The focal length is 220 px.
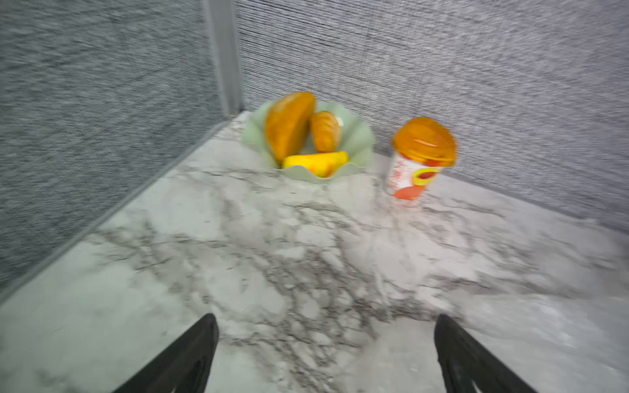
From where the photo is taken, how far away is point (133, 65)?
0.329 meters

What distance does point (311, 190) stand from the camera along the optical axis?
36.8 cm

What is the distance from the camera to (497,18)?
1.110 ft

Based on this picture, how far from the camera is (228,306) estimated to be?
0.242 meters

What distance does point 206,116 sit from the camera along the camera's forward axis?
479mm

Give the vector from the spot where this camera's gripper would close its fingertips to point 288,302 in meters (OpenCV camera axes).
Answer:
(-0.035, 0.062, 0.157)

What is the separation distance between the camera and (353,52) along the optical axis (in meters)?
0.427

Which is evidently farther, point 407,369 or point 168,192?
point 168,192

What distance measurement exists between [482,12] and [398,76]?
5.48 inches

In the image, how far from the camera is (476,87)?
1.308ft

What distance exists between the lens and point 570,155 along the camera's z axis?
0.412 meters

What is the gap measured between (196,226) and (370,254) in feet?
0.792

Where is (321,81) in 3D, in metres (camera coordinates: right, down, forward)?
(0.006, -0.237, 0.475)

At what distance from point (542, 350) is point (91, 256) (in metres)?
0.536

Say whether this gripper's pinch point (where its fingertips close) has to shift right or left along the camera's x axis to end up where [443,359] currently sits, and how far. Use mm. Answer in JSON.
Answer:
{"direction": "right", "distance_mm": 43}

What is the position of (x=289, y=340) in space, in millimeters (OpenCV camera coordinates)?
(-31, 139, 229)

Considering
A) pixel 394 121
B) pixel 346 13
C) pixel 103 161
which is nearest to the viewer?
pixel 103 161

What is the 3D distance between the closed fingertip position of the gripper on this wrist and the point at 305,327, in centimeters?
16.6

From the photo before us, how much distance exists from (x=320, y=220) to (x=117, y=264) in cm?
25.1

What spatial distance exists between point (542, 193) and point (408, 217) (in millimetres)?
328

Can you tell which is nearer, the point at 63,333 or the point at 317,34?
the point at 63,333

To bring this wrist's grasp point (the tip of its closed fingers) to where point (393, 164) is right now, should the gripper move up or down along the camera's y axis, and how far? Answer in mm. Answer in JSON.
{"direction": "up", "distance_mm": 102}

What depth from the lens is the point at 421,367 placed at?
22.9 cm

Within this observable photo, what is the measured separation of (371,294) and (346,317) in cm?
4.3

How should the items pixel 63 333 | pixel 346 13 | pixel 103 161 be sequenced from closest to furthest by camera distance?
pixel 63 333, pixel 103 161, pixel 346 13

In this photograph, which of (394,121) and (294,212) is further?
(394,121)

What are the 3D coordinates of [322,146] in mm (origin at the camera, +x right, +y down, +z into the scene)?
(6, -79, 360)
